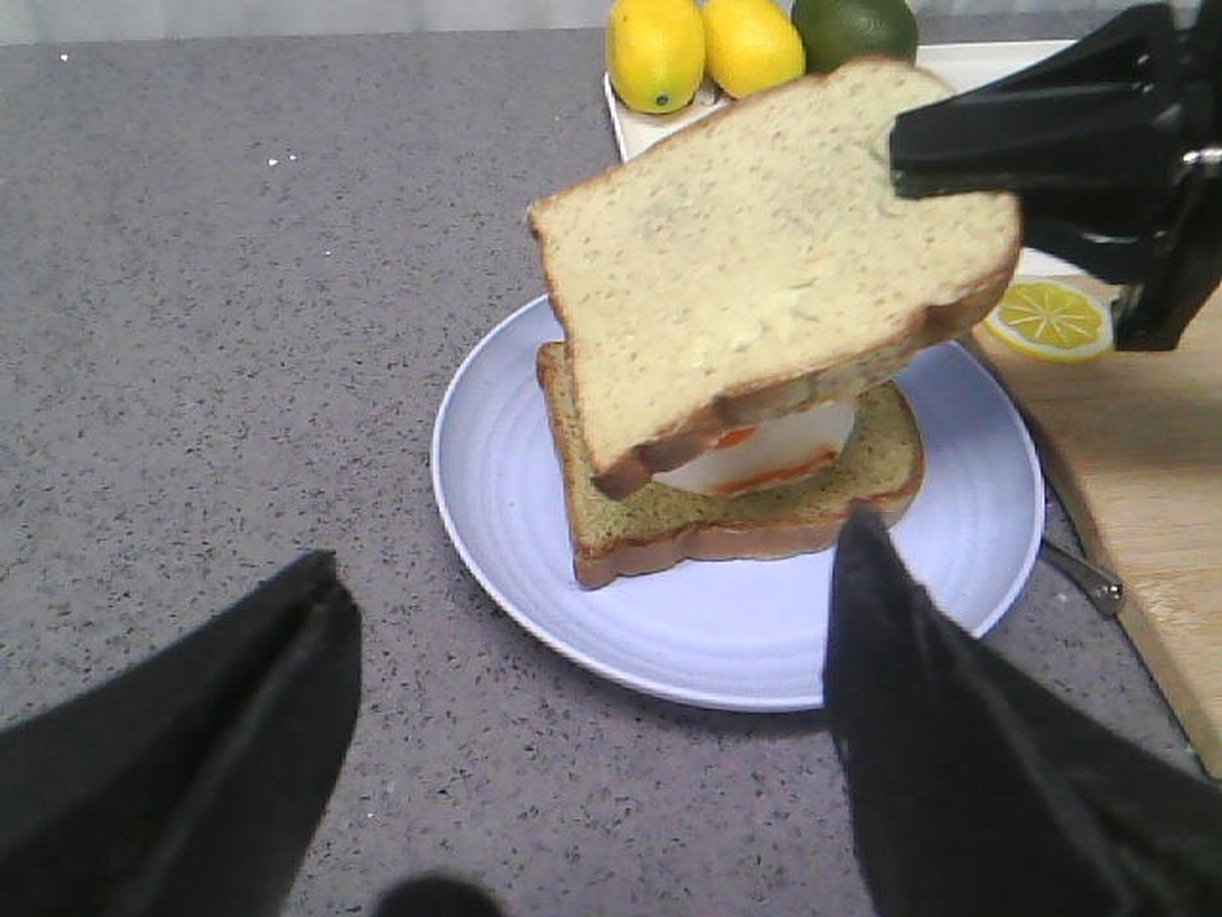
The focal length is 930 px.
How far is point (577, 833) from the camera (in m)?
0.279
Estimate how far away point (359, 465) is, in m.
0.384
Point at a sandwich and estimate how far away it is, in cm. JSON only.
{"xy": [745, 277], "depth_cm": 28.2}
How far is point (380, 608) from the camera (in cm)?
33.4
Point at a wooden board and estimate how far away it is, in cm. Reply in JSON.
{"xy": [1127, 425], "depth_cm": 38.1}
